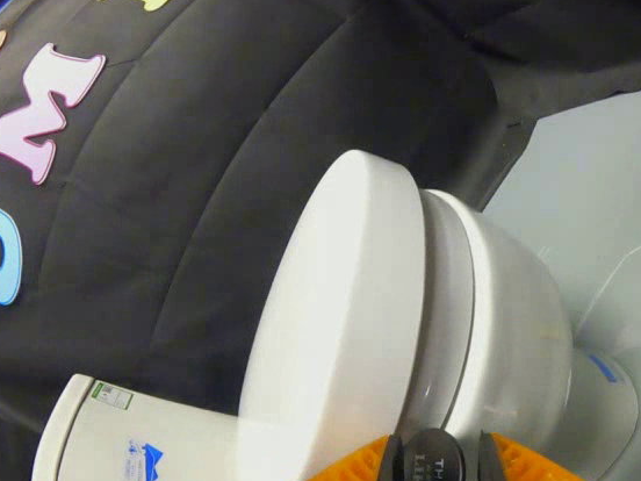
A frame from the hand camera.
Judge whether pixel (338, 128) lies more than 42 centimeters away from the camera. Yes
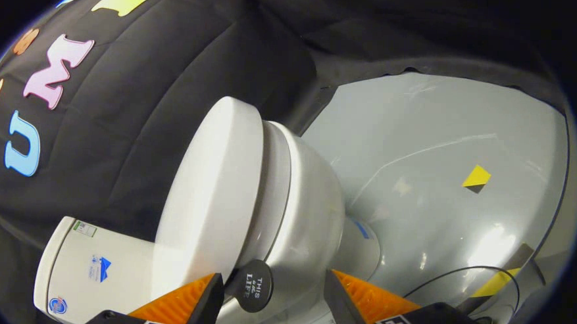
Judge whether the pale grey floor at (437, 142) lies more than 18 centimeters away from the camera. Yes
